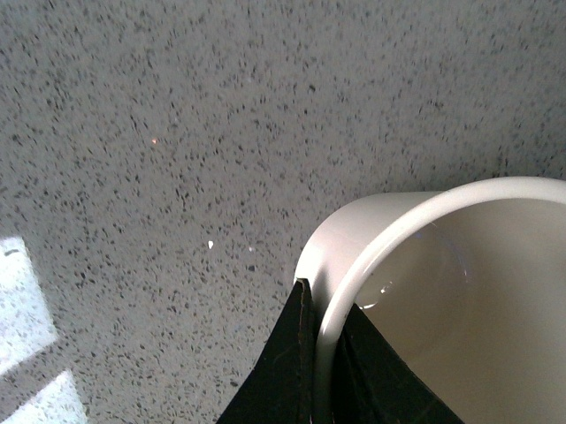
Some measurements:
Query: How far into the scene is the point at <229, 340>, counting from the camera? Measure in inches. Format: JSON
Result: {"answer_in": 7.1}
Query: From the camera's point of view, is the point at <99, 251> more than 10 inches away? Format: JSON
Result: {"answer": false}
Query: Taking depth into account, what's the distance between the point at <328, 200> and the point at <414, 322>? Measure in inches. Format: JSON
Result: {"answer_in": 2.9}
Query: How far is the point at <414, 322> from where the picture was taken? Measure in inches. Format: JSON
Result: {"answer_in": 6.7}
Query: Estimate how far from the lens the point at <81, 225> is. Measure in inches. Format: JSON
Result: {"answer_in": 6.9}
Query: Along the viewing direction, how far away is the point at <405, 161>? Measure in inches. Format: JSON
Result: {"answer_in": 7.4}
